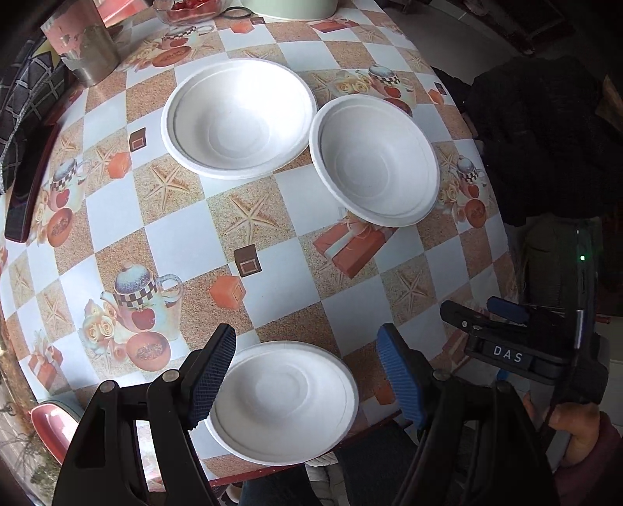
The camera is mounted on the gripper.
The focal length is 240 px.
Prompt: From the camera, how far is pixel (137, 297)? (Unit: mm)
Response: Approx. 185 mm.

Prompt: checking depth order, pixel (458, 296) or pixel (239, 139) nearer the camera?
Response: Pixel (239, 139).

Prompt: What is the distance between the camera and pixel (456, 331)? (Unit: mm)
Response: Approx. 268 mm.

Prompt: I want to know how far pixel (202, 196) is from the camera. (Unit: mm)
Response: Approx. 201 mm.

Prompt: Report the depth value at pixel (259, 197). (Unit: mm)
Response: Approx. 212 mm.

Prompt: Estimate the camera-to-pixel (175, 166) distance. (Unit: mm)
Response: Approx. 193 mm.

